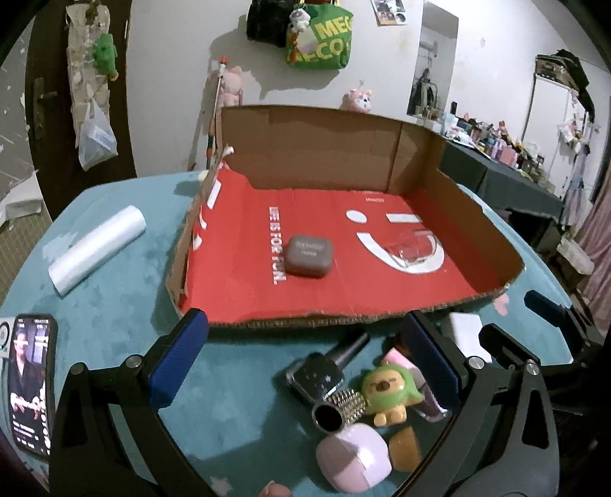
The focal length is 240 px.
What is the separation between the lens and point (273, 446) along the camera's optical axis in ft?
0.375

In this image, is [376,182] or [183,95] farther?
[183,95]

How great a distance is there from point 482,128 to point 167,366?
73.18 inches

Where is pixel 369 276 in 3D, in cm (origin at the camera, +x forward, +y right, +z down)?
(24.4, 7.0, 3.5)

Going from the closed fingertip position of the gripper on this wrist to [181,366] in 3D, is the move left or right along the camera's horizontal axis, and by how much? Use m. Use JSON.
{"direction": "left", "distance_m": 0.049}

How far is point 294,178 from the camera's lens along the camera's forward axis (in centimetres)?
36.8

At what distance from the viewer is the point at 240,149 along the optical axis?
0.323 m

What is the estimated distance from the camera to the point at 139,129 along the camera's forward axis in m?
1.081

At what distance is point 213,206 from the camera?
0.855 ft

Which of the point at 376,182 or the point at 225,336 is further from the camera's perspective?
the point at 376,182

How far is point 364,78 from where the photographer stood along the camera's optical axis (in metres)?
1.067

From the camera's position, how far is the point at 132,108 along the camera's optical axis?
3.206 ft

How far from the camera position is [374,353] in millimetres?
179

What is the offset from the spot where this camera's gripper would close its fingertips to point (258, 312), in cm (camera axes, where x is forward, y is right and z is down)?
(6.5, -3.9, 2.5)

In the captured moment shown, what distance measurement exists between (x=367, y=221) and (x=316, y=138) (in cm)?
14.5

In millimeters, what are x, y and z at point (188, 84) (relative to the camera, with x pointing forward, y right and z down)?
(980, -644, -891)

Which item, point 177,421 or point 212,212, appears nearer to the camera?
point 177,421

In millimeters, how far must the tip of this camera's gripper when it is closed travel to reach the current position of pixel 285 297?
87

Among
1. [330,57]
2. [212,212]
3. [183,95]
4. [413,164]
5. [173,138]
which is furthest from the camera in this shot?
[173,138]

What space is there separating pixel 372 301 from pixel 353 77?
131.9 centimetres

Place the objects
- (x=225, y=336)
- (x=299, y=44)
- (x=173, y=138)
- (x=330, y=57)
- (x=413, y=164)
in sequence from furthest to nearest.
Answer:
1. (x=173, y=138)
2. (x=330, y=57)
3. (x=299, y=44)
4. (x=413, y=164)
5. (x=225, y=336)

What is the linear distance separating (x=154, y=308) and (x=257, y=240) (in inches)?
5.47

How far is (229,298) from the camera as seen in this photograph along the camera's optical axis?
19.6 cm

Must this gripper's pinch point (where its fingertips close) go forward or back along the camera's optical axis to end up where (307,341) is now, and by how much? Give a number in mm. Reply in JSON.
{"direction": "forward", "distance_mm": 53}

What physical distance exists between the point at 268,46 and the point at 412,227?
1.215 metres

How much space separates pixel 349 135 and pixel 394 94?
1189mm

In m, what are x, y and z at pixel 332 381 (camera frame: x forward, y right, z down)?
(0.143, 0.020, 0.095)
